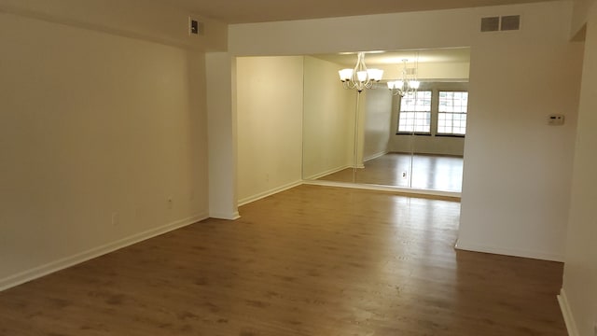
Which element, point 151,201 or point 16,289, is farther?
point 151,201

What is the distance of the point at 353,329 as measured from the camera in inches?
113

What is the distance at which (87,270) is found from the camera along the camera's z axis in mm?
3850

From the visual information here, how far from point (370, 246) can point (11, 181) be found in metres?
3.37

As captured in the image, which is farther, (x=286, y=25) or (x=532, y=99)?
(x=286, y=25)

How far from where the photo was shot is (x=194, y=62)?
17.7 feet

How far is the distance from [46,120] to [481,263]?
4164 millimetres

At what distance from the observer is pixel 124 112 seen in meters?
4.43

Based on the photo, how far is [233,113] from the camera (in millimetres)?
5613

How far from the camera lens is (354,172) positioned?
862 centimetres

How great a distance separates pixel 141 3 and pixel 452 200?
5.51 metres

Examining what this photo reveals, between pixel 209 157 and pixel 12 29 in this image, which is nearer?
pixel 12 29

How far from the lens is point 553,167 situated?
4.24 meters

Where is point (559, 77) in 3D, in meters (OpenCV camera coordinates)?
(2.50, -0.87, 4.14)

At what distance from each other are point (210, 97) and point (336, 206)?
2479mm

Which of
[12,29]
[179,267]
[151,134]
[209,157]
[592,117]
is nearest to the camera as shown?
[592,117]

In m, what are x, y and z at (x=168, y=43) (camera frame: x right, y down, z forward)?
(-1.45, -1.39, 4.82)

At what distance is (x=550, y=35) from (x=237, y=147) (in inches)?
151

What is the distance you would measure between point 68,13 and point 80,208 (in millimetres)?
1718

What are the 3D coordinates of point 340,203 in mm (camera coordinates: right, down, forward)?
(667, 564, 6797)

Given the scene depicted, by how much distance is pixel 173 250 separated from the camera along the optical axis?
445 cm

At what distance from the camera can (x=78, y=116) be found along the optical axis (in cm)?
394

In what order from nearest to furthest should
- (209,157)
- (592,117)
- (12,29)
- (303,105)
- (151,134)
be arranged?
(592,117), (12,29), (151,134), (209,157), (303,105)
